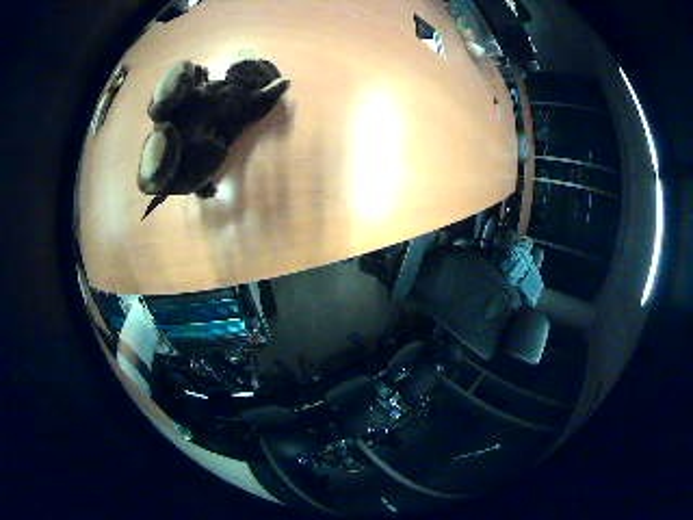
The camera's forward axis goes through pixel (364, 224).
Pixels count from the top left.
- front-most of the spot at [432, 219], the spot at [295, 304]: The spot at [432, 219]
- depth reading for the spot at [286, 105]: 208 millimetres
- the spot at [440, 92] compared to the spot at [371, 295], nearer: The spot at [440, 92]
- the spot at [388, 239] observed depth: 386 millimetres
